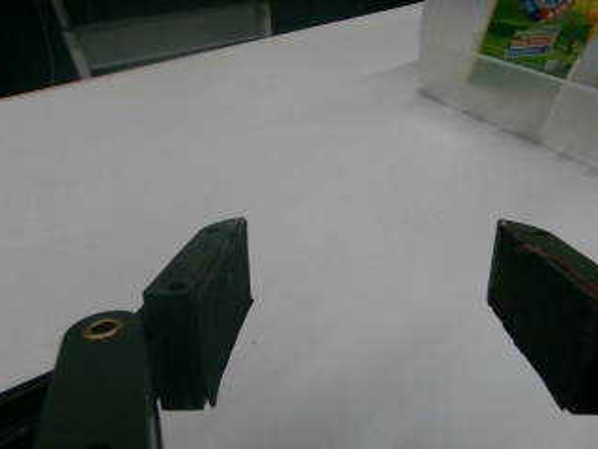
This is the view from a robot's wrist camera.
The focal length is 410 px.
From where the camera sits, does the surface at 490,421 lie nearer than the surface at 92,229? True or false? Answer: True.
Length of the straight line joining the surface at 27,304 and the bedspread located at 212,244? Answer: Bedspread not found.
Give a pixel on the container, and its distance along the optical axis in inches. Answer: 587,120, 10 inches
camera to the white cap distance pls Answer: No white cap in this image.
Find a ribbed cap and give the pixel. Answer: Ribbed cap not visible.
